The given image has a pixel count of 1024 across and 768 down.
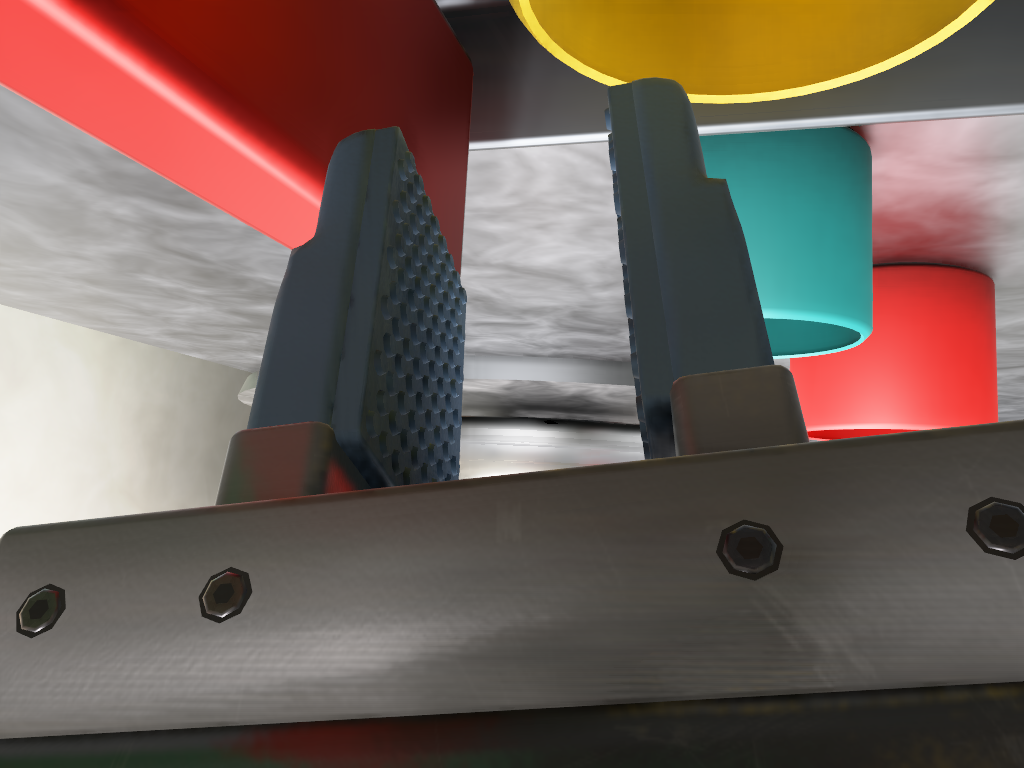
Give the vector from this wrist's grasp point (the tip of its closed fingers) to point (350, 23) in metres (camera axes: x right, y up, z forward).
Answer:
(-0.029, 0.032, 0.007)

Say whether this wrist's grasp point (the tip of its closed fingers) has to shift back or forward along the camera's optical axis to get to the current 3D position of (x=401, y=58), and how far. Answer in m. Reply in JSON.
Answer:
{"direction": "forward", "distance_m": 0.027}

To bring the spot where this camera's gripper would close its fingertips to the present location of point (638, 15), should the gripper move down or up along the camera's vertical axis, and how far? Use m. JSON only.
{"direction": "up", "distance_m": 0.039}

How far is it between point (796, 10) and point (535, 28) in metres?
0.052

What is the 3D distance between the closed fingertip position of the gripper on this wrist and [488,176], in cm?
23.5

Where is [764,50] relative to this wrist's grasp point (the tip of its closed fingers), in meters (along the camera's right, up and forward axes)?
(0.043, 0.032, 0.020)

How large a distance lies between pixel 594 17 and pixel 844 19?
0.043m

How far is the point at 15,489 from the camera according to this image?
3.495 m

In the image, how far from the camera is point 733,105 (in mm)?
198

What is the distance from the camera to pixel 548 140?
21.1cm

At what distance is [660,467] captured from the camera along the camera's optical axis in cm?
6.8

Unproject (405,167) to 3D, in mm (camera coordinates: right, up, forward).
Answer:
(-15, 30, 114)

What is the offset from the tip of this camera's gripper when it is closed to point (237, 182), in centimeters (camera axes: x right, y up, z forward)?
(-4.4, 0.3, -0.3)

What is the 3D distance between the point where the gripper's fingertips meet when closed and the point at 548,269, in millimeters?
370

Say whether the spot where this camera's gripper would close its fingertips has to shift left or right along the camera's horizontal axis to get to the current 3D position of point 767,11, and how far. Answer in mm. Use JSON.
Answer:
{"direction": "right", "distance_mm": 44}

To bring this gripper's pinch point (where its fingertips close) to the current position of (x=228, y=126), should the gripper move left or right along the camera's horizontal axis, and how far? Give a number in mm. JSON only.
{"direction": "left", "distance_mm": 40}

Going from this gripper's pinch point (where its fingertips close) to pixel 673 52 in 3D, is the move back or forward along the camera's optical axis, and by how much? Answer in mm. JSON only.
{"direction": "forward", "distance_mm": 21}

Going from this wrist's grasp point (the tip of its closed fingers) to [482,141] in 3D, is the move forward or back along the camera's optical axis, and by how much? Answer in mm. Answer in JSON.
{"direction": "forward", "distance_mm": 87}

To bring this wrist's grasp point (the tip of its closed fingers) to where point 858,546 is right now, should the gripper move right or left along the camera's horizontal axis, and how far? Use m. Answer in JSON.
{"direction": "right", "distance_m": 0.023}

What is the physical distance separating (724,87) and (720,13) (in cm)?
1.5
